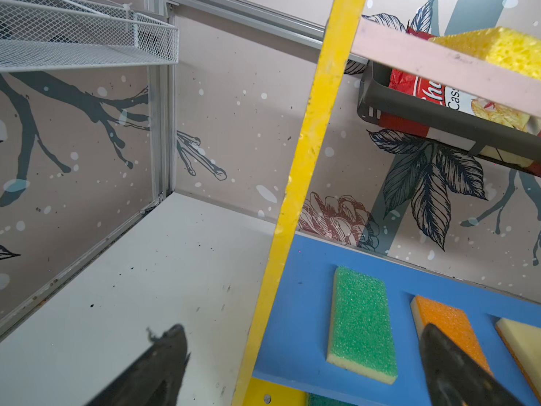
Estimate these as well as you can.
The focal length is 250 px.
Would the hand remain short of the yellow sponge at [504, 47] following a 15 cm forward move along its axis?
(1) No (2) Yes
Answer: 1
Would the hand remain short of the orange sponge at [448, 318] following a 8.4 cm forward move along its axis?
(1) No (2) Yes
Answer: 2
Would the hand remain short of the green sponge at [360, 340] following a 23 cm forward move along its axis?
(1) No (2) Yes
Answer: 1
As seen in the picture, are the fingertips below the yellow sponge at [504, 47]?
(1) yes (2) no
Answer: 1
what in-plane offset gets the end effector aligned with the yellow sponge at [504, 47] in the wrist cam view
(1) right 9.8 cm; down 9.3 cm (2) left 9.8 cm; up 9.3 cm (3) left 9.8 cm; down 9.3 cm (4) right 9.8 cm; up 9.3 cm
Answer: 4
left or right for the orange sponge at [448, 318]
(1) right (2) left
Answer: 1
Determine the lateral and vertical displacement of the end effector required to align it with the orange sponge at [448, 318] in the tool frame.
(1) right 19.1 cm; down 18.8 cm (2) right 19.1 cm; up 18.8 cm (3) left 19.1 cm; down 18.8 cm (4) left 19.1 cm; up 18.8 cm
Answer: 1
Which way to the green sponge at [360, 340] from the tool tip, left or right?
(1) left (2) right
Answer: 2
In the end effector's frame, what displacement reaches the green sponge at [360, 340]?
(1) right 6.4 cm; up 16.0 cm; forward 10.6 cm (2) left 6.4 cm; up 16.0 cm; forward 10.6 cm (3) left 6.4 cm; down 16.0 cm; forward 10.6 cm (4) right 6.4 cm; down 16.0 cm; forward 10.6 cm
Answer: 4
